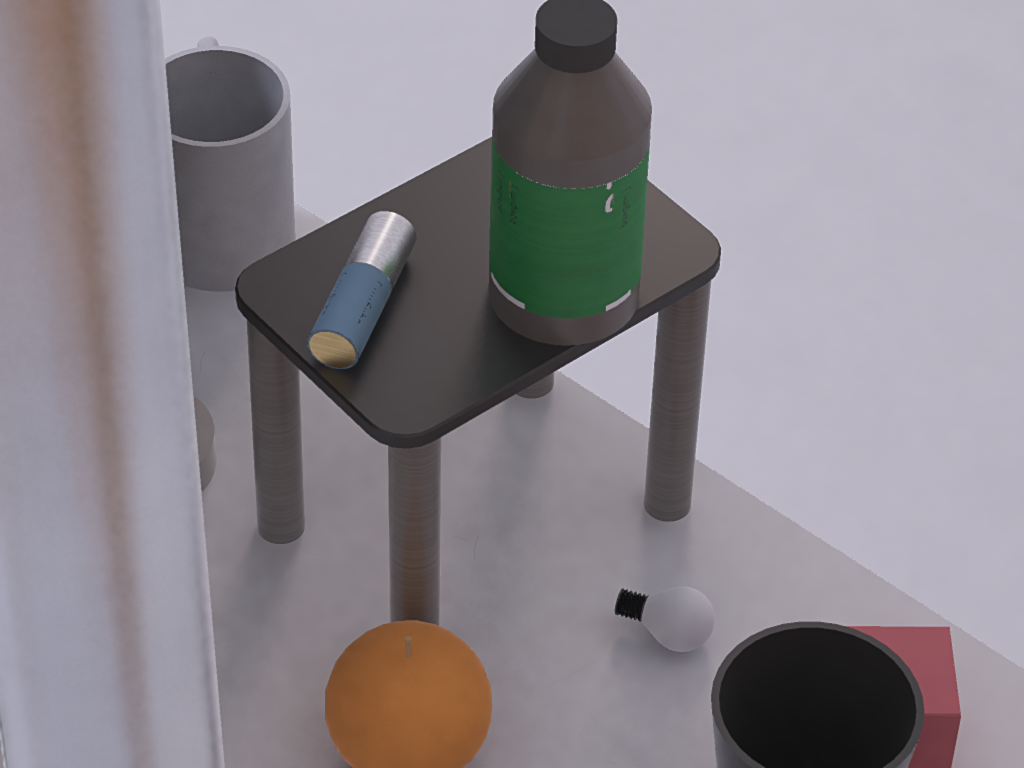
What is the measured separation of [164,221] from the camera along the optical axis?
0.793m

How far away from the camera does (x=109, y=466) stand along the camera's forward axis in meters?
0.815

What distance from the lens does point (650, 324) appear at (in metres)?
2.509

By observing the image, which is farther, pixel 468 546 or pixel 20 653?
pixel 468 546

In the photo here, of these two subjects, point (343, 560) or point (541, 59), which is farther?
point (343, 560)

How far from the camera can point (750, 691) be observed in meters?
1.266

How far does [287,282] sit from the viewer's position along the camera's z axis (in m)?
1.309

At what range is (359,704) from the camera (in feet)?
4.224

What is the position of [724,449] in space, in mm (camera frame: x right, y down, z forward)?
(156, 48, 2422)

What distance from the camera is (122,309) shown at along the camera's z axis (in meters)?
0.792

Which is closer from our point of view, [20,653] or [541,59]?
[20,653]

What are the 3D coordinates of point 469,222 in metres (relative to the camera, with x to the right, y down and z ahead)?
(-0.017, -0.065, 1.335)

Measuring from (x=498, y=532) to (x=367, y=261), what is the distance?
0.179 metres

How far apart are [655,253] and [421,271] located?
94 mm

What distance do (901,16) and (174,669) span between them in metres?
1.985

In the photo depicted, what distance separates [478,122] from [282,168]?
118.4cm

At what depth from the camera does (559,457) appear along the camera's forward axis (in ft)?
4.758
